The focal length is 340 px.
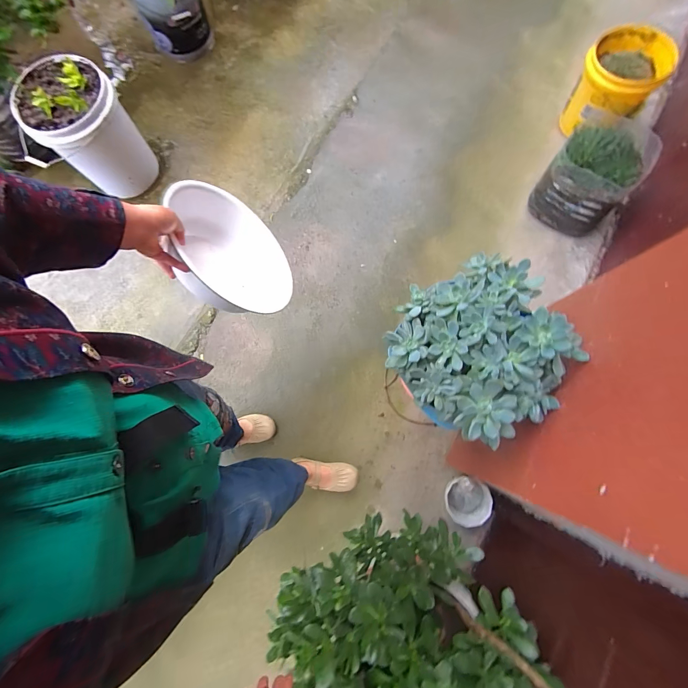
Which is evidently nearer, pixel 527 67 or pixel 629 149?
pixel 629 149

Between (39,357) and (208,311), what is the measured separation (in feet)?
3.914

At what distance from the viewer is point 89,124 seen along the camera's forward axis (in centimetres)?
114.0

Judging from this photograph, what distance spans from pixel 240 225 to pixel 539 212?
114.7cm

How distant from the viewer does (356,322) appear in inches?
49.92

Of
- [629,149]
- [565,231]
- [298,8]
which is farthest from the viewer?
[298,8]

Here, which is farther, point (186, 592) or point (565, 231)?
point (565, 231)

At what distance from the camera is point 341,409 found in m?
1.218

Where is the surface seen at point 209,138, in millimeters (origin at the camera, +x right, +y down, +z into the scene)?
(-604, -922, 1531)

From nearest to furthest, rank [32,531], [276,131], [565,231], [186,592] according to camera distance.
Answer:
[32,531] → [186,592] → [565,231] → [276,131]

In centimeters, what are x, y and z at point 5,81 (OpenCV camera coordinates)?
(-122.2, -94.7, 122.9)

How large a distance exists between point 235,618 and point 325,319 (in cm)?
105.0

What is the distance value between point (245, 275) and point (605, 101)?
153.1cm

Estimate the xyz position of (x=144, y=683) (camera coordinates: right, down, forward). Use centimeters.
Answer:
(-61.2, 104.2, 104.7)

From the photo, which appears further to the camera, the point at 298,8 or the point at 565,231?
the point at 298,8

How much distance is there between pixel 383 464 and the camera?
45.73 inches

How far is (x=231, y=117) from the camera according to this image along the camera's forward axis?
157.4cm

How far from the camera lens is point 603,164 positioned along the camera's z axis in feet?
3.506

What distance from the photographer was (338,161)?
4.752ft

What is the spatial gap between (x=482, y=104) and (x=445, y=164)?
436 mm

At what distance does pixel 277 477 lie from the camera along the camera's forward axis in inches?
33.54

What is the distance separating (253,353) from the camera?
128.9cm

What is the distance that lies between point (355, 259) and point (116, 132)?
963mm
